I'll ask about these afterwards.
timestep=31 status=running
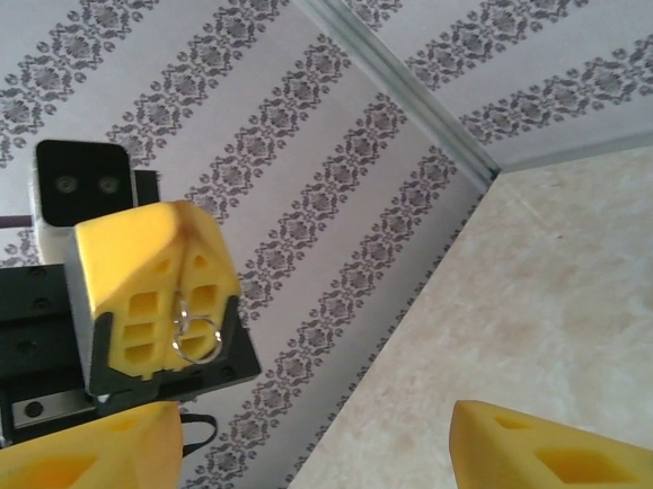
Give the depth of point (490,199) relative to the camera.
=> 72.8 cm
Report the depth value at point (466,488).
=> 8.6 cm
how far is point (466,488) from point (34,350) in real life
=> 16.3 cm
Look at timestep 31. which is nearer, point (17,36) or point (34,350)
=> Point (34,350)
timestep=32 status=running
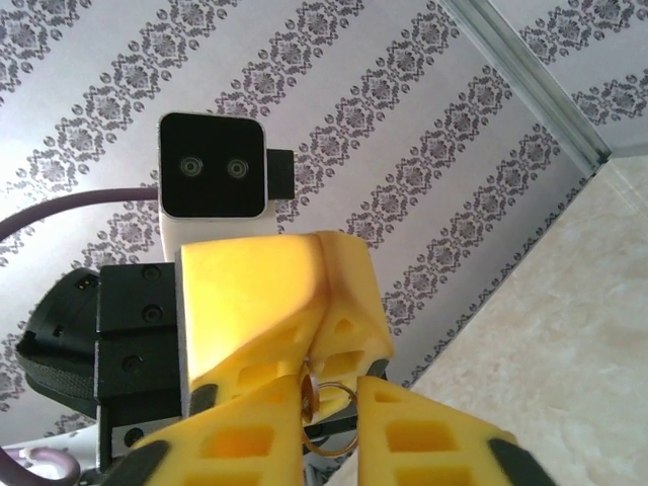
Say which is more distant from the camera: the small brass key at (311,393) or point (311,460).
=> Point (311,460)
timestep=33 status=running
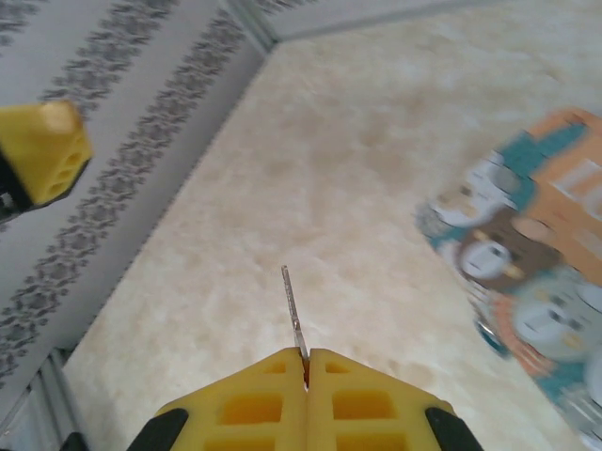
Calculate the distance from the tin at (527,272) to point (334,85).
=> 42.0 cm
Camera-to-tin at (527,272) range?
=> 21.0 cm
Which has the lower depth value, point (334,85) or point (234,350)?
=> Point (234,350)
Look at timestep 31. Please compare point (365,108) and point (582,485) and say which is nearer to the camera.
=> Point (582,485)
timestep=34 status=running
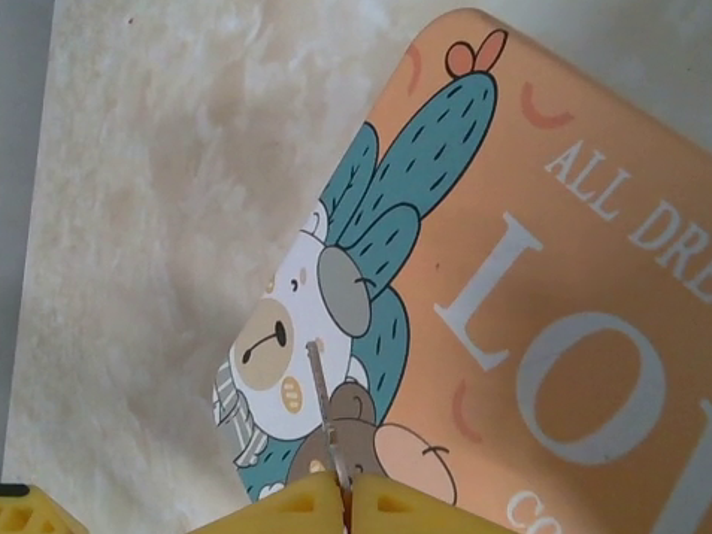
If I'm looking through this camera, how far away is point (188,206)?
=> 34.3 cm
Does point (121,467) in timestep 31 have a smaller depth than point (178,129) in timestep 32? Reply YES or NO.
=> YES
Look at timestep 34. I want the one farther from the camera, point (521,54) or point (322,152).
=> Point (322,152)
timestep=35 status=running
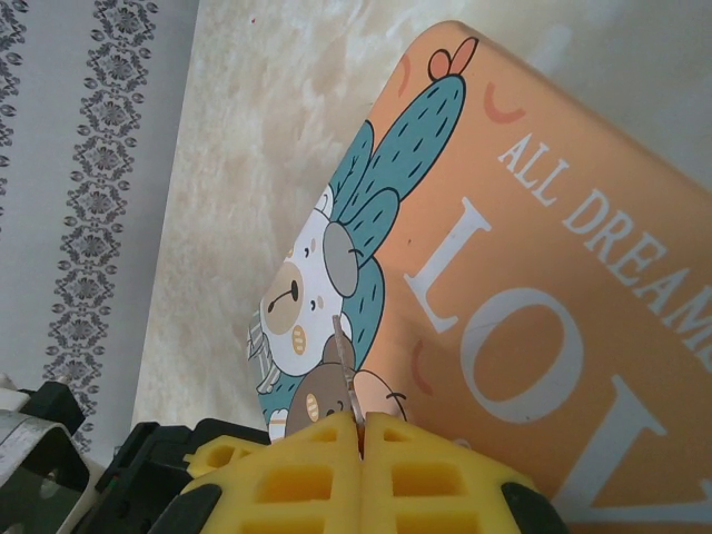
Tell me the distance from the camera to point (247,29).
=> 40.1 cm
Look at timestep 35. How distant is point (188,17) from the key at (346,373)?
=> 66.4 cm
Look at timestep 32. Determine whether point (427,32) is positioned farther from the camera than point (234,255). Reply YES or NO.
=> YES
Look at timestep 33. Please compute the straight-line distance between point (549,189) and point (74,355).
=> 68.7 cm
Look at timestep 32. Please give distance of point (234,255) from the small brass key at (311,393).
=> 4.0 cm
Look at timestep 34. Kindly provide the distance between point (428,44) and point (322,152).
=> 13.9 cm
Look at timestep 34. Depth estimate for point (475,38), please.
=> 11.4 cm
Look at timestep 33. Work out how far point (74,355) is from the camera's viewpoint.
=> 60.2 cm
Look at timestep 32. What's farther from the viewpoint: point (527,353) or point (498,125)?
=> Point (498,125)
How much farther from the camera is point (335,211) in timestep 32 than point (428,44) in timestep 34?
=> 52.0 cm
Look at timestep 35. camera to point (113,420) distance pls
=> 65.4 cm
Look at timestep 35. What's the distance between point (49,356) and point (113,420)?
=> 13.6 cm
